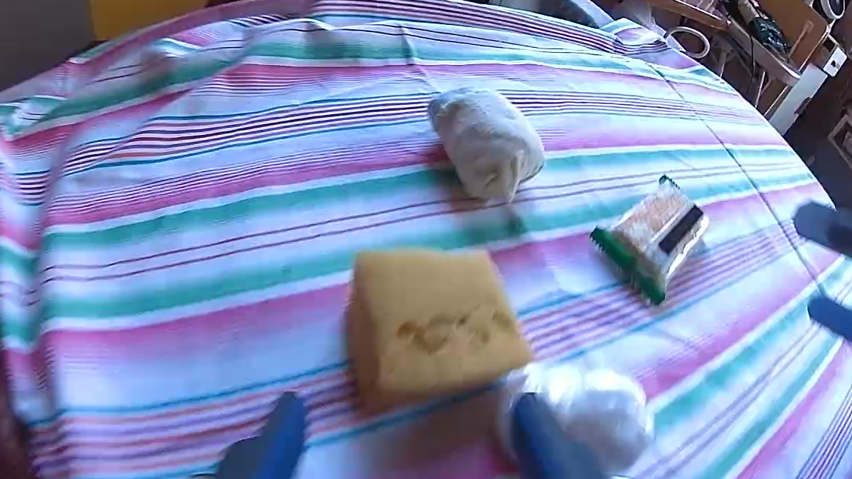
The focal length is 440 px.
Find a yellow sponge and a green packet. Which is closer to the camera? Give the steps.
Yellow sponge: pixel (435, 325), depth ≈ 17.0 cm
Green packet: pixel (653, 238), depth ≈ 24.4 cm
Compare the depths: 17.0 < 24.4
Answer: yellow sponge
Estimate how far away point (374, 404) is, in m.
0.180
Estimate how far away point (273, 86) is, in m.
0.274
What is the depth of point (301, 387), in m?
0.178
